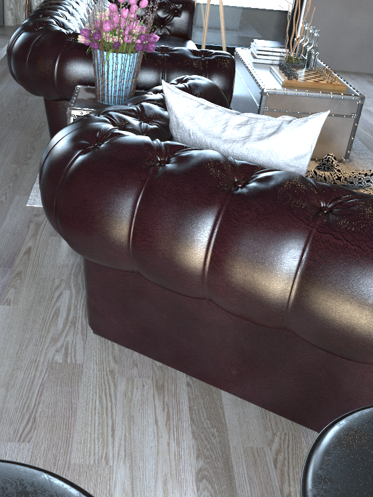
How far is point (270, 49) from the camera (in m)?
4.479
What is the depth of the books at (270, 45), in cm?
447.8
